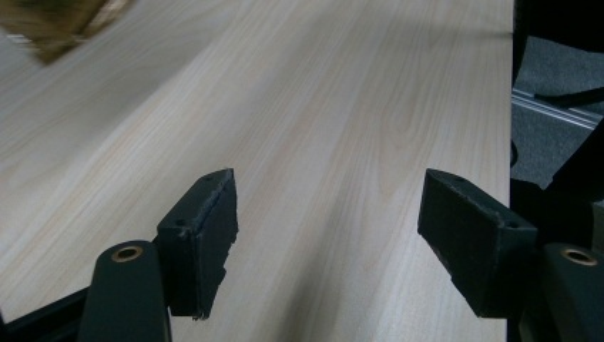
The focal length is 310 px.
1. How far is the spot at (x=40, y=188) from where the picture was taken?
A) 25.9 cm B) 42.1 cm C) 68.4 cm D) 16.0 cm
D)
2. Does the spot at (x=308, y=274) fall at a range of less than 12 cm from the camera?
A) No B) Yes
A)
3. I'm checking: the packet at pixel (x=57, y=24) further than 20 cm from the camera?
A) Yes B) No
B)
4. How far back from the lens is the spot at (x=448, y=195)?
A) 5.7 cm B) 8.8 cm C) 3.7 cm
B)
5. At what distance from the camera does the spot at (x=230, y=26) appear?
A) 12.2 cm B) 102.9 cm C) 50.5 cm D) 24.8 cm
D)
